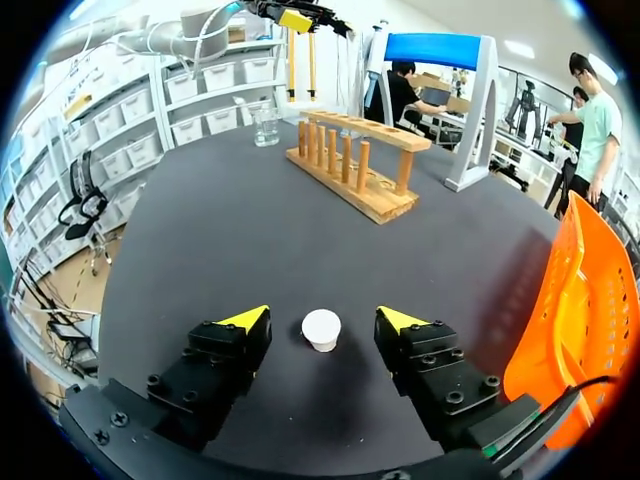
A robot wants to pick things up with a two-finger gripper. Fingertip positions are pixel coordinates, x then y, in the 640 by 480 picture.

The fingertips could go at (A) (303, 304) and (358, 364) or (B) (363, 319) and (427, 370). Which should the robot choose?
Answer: A

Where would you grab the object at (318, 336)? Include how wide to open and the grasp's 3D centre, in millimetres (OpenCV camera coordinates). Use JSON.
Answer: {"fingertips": [[288, 339], [357, 334]], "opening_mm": 43, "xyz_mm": [-1, 65, 121]}

